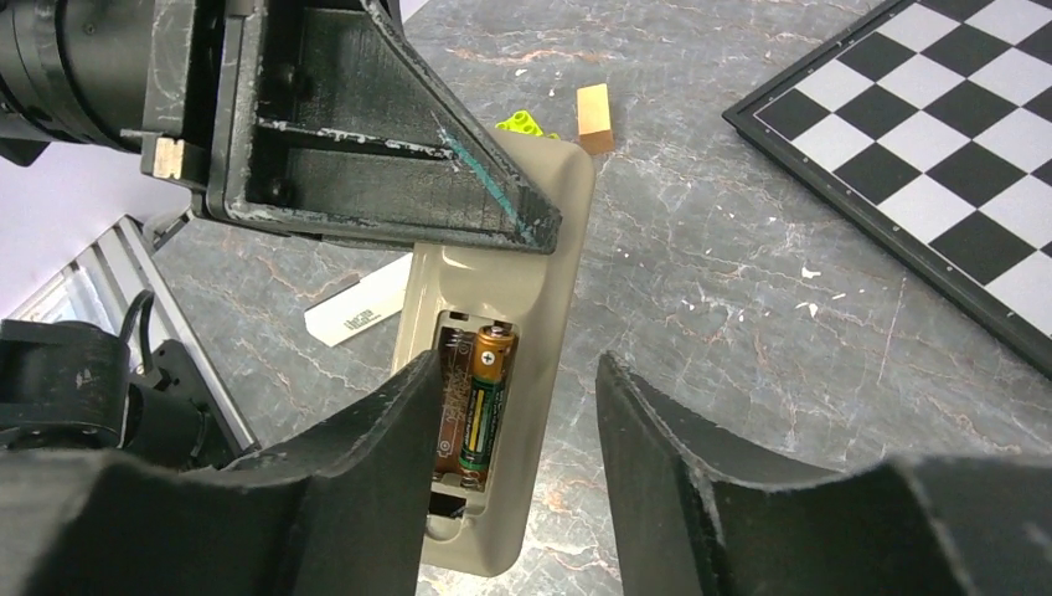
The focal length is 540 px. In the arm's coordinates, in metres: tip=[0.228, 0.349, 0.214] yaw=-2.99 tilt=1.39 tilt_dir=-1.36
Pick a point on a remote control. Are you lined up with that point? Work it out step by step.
Remote control: pixel (536, 360)
Going straight down, the gripper lands at: (518, 360)
Error right in the image ≈ 0.004 m
Error up in the image ≈ 0.001 m
Image right, in the arm's axes = (cos(yaw), sin(yaw)) = (cos(-2.99), sin(-2.99)) = (-0.989, -0.151)
Image up, in the arm's axes = (-sin(yaw), cos(yaw)) = (0.151, -0.989)
Move = error right × image right + error up × image up = 0.004 × (-0.989, -0.151) + 0.001 × (0.151, -0.989) = (-0.004, -0.002) m
Target = tip + move = (0.228, 0.349) + (-0.004, -0.002) = (0.224, 0.347) m
Distance to move = √((-0.004)² + (-0.002)²) = 0.004 m
Lined up (within 0.02 m)? 0.004 < 0.02, so yes
